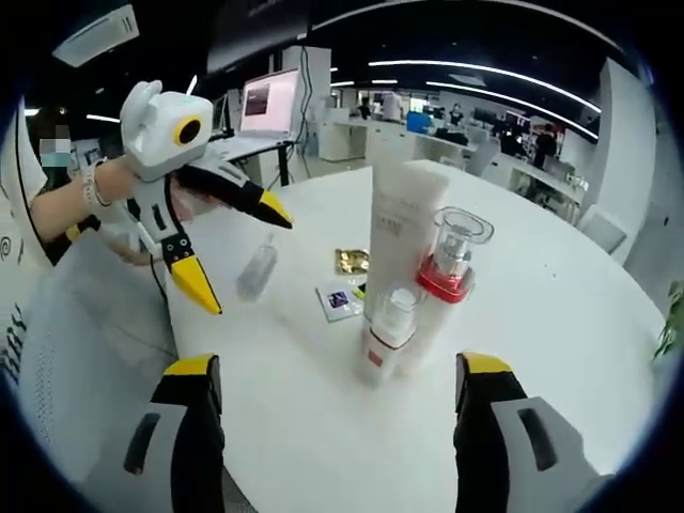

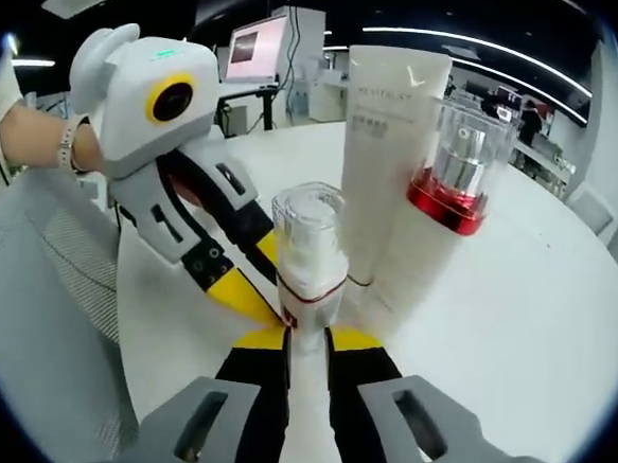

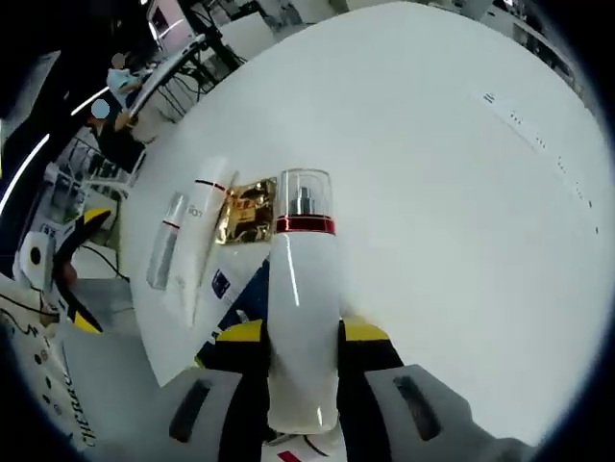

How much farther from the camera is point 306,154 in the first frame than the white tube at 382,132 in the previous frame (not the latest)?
379.2 centimetres

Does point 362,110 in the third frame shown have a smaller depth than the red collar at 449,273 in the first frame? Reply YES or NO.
NO

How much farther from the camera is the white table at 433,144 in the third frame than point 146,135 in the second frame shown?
6.2 centimetres

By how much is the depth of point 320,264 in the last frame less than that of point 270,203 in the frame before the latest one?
20.5 centimetres

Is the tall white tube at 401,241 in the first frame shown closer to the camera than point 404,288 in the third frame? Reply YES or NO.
NO

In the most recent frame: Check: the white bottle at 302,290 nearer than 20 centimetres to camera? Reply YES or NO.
YES

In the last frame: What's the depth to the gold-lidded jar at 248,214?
About 19.0 centimetres

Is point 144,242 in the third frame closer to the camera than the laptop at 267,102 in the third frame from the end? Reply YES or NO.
YES

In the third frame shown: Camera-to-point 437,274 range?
About 11.7 centimetres

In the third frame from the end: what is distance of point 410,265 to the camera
About 16.5 centimetres

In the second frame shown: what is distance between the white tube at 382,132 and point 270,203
About 21.8 centimetres

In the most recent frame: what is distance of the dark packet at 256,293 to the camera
About 15.9 centimetres

